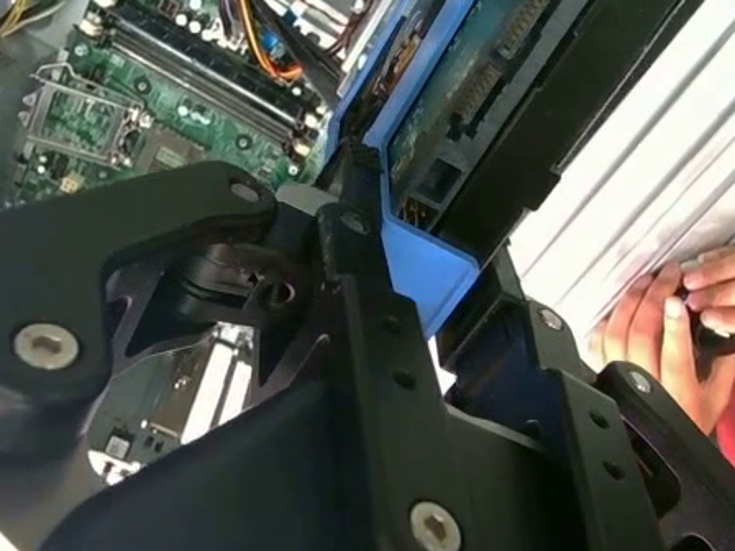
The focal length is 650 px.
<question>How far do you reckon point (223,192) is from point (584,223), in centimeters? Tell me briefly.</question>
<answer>43.3cm</answer>
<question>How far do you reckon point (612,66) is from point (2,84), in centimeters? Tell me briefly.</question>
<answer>36.8cm</answer>
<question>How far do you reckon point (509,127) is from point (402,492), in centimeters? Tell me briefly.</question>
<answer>7.5cm</answer>
